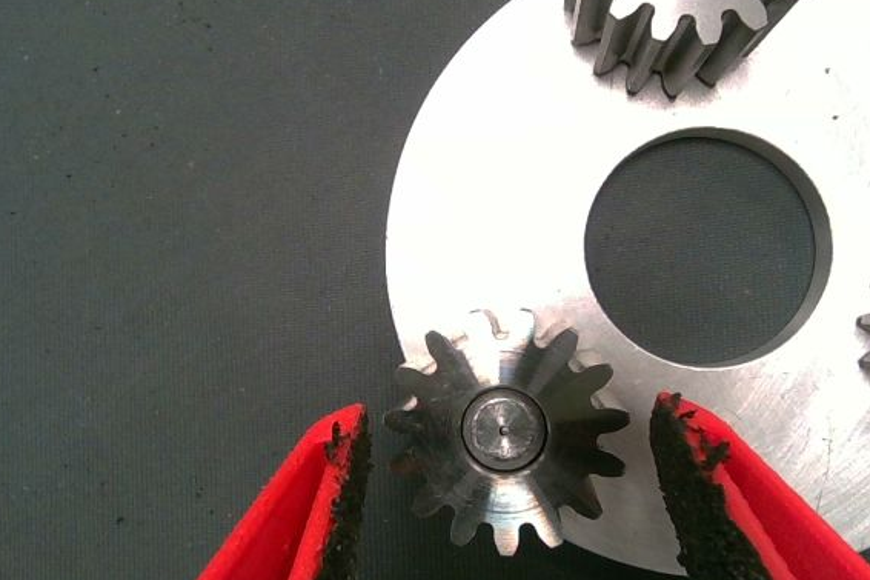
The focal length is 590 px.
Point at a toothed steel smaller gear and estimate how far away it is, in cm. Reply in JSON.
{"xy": [503, 423], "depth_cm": 9.5}
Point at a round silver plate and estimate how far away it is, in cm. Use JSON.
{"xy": [520, 134], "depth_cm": 13.2}
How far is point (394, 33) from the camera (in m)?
0.14
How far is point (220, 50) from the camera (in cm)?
14.7
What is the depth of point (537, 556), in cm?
13.3
